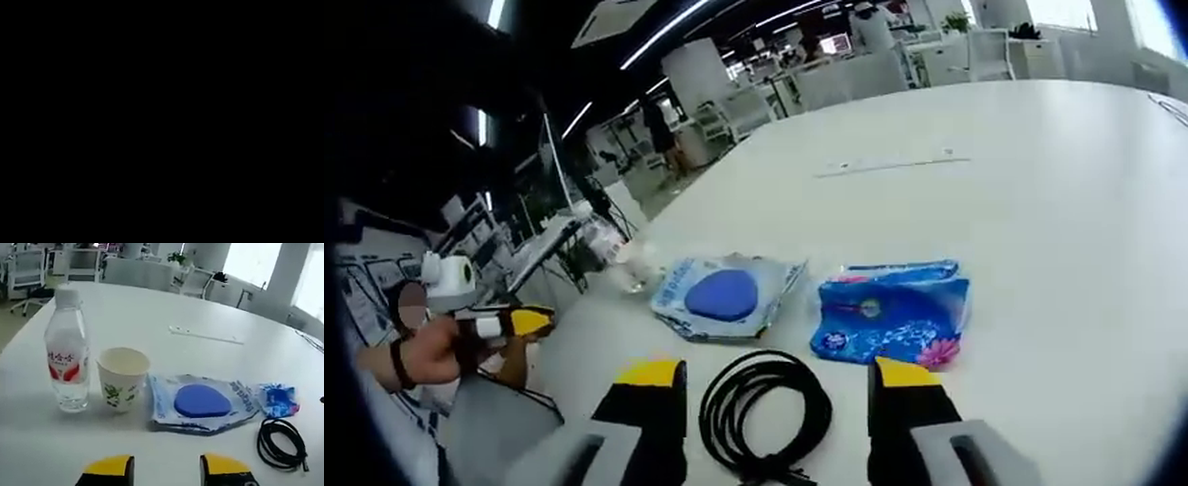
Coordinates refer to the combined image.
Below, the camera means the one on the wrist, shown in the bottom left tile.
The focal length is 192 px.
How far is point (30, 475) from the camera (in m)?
0.16
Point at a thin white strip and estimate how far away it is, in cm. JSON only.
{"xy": [205, 334], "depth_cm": 64.4}
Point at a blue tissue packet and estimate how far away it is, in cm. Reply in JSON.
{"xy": [277, 399], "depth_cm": 39.5}
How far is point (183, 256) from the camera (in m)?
3.49
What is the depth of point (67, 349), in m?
0.20
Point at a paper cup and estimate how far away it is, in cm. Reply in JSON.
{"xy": [123, 377], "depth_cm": 23.6}
